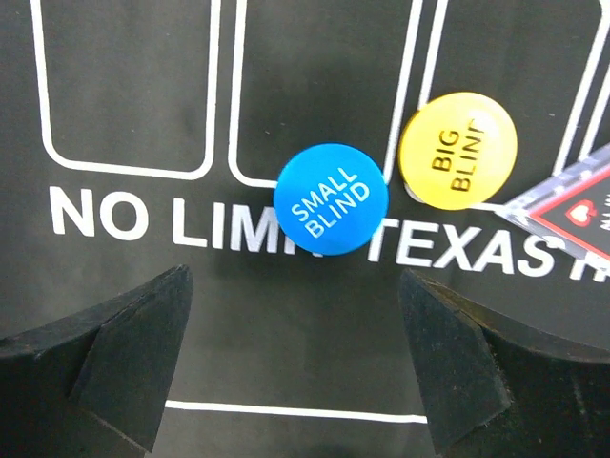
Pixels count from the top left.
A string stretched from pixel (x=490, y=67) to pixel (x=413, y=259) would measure 0.090 meters.
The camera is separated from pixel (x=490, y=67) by 0.155 meters.
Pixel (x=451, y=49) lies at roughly 0.153 meters from the camera.
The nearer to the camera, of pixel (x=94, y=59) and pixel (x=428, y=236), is pixel (x=94, y=59).
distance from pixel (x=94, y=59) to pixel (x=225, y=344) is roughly 0.142 meters
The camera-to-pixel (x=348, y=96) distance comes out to 0.157 meters.
